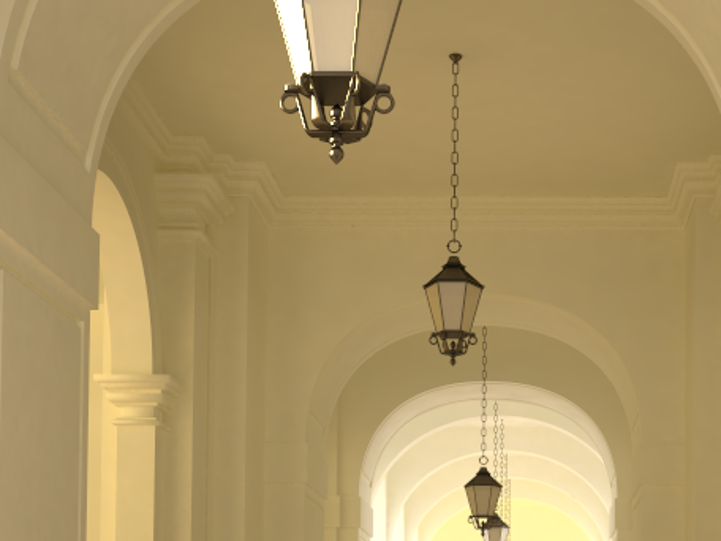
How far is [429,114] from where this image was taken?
13.3m

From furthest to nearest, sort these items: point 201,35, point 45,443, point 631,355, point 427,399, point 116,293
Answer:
1. point 427,399
2. point 631,355
3. point 116,293
4. point 201,35
5. point 45,443

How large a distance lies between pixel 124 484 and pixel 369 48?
28.3 feet

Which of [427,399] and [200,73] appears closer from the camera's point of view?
[200,73]

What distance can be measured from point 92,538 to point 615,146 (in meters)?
9.78

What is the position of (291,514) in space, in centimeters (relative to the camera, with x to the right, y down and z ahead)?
(-76, 255, 1478)

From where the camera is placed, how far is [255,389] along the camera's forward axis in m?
14.6

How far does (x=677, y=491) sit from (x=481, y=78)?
4.83m

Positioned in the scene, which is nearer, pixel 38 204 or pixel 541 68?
pixel 38 204

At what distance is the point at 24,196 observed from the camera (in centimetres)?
712

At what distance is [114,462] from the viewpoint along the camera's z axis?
13345 mm

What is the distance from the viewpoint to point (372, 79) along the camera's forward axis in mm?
5031

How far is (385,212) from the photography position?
1546 cm

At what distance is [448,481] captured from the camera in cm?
3206

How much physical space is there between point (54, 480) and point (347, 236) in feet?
27.8

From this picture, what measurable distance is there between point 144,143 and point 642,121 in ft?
14.9

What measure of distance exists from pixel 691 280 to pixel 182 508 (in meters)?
5.60

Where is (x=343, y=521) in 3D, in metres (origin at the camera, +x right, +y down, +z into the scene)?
(-0.27, 3.39, 19.15)

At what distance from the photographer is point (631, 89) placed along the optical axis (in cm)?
1253

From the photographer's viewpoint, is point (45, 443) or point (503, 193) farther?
point (503, 193)

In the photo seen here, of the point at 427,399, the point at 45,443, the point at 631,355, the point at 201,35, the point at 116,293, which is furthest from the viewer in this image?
the point at 427,399

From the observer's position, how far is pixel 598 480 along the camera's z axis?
91.4 feet

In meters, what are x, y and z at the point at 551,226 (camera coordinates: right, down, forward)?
(2.04, -0.47, 15.30)
